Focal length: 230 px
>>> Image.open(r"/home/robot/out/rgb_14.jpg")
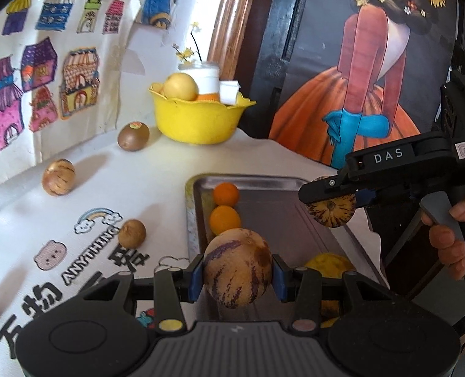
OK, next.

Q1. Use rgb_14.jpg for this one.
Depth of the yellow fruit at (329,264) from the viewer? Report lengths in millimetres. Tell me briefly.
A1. 168 millimetres from the camera.

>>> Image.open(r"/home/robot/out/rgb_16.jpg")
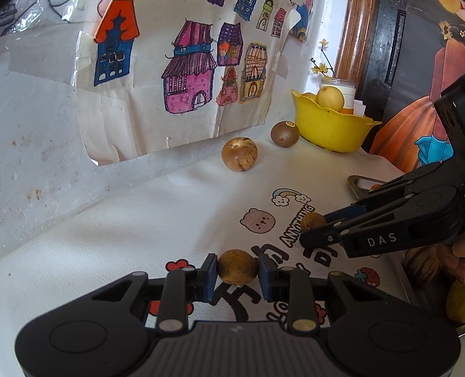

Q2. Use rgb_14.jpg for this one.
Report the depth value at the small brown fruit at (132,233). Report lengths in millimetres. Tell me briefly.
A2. 194 millimetres from the camera.

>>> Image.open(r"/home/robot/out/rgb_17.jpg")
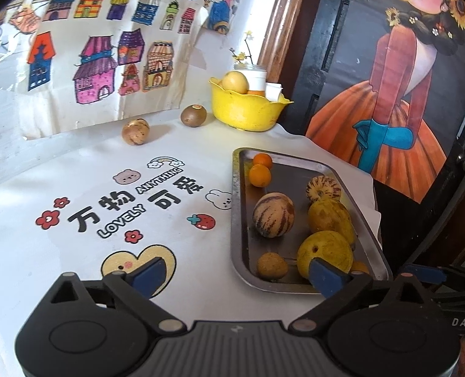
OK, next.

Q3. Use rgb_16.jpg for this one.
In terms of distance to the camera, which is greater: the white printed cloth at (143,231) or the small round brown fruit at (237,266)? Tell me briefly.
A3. The white printed cloth lies farther out.

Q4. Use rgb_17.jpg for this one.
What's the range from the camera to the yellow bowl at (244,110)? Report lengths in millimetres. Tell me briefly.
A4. The camera is 487 millimetres from the yellow bowl at (244,110).

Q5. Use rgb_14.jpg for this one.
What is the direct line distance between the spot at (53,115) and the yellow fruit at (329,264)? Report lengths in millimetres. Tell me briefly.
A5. ~368 millimetres

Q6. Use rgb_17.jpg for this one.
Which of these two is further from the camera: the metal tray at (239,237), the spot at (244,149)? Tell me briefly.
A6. The spot at (244,149), by depth.

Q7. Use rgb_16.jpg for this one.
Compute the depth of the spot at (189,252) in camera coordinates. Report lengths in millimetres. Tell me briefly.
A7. It's about 178 millimetres away.

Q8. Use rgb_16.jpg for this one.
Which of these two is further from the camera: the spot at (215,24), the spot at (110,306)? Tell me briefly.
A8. The spot at (215,24), by depth.

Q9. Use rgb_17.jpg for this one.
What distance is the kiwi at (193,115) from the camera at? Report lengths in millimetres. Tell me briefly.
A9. Its depth is about 474 millimetres.

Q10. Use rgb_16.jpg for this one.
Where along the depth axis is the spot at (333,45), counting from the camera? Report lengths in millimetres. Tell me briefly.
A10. It's about 483 millimetres away.

